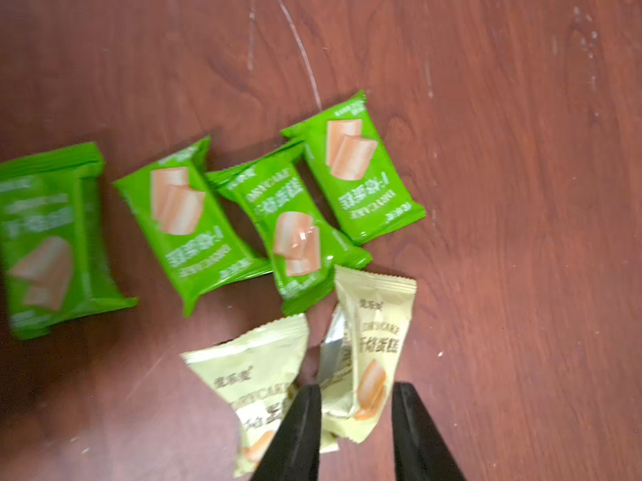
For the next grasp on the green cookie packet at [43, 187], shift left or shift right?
left
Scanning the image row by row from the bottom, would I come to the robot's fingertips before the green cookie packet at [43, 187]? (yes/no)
yes
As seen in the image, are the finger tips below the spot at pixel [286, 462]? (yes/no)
no
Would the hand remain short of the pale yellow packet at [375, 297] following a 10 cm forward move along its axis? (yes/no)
no
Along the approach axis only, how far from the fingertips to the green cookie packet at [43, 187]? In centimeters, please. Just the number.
7.5
